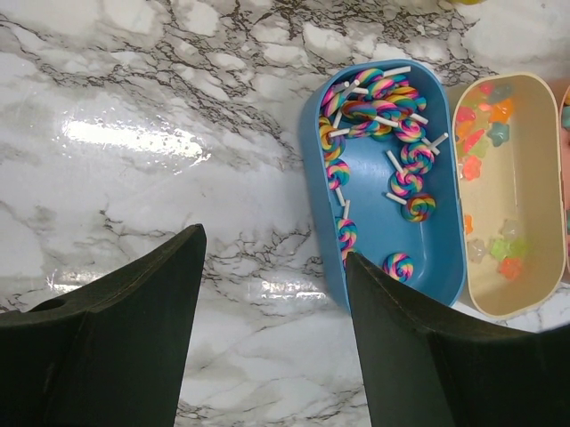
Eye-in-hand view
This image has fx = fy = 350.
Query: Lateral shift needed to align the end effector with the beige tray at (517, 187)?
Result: Right 21.6cm.
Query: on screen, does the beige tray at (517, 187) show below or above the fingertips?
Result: Above.
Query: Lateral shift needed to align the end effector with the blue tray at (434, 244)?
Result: Right 12.8cm.
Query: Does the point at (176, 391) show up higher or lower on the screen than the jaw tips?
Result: Lower.
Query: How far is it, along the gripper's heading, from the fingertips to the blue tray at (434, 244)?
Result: 8.7cm.
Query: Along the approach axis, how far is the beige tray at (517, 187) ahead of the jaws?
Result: 14.1cm.
